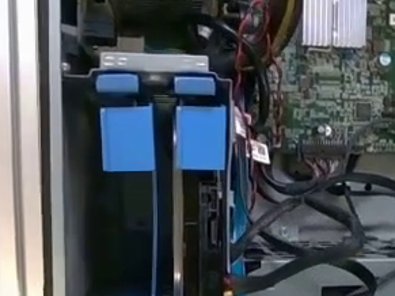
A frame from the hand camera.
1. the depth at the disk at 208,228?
Roughly 229 millimetres.
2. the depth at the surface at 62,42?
Roughly 225 millimetres.
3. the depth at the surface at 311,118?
Roughly 366 millimetres.
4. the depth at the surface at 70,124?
Roughly 231 millimetres.
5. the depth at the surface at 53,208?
Roughly 211 millimetres.
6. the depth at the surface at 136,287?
Roughly 320 millimetres.
